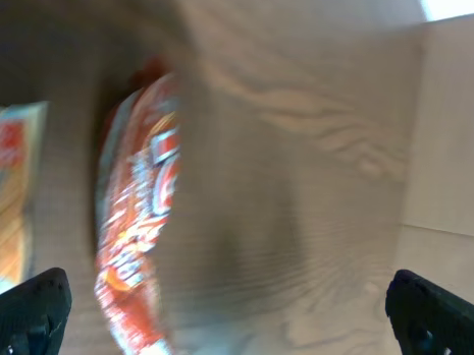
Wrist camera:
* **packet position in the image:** (138, 201)
